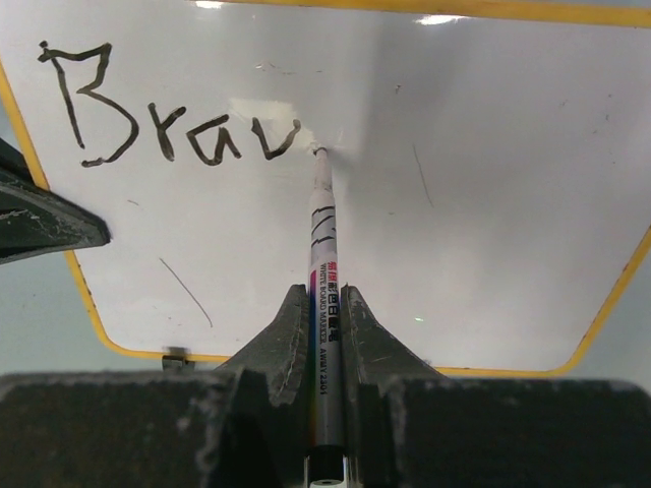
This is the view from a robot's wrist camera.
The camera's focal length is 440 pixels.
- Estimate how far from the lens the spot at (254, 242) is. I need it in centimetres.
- ~21.8 cm
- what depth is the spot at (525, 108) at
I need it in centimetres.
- ~17.0 cm
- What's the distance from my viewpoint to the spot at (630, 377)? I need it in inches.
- ~11.6 in
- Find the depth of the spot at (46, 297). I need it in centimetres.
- ~31.0 cm
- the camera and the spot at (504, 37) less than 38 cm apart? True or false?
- True
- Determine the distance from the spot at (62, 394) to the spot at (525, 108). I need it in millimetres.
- ~180 mm
